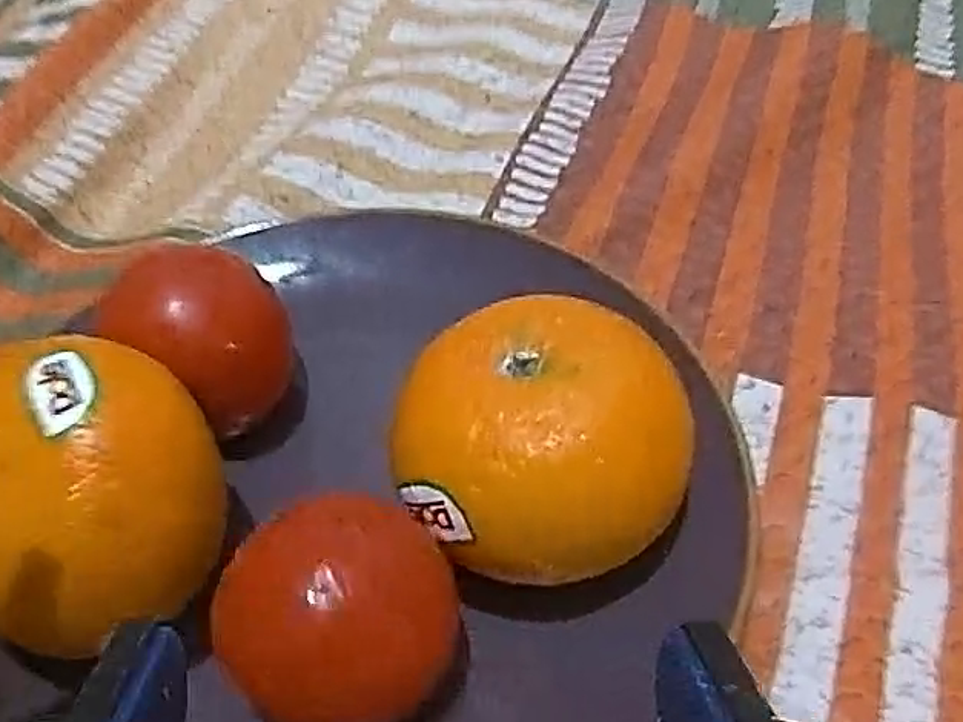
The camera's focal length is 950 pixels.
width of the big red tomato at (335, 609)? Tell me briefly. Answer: The real width of the big red tomato at (335, 609) is roughly 4.5cm.
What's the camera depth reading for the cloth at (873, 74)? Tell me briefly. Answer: The distance between the lens and the cloth at (873, 74) is 31.6cm.
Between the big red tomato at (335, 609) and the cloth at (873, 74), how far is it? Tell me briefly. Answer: The Euclidean distance from the cloth at (873, 74) to the big red tomato at (335, 609) measures 29.1cm.
